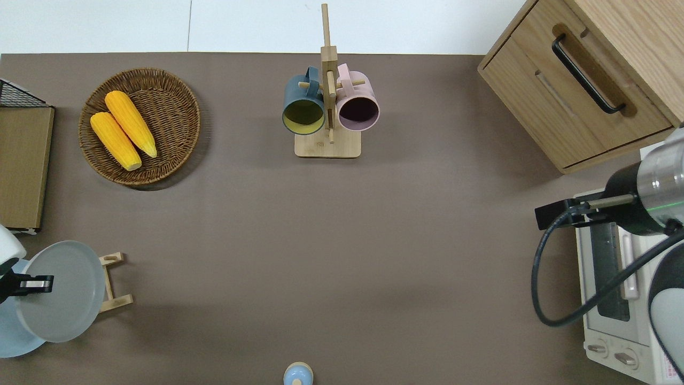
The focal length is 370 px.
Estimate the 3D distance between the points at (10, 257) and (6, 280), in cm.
7.1
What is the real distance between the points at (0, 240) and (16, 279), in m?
0.093
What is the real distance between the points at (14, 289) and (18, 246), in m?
0.097
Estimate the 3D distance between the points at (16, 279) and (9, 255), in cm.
8.8
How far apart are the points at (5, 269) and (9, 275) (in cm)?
5.8
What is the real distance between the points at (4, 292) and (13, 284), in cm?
1.6
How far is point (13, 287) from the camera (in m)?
0.544
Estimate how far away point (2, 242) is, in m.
0.492
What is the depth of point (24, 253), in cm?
50.5
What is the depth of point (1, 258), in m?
0.484
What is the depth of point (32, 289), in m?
0.619
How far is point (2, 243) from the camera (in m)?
0.491
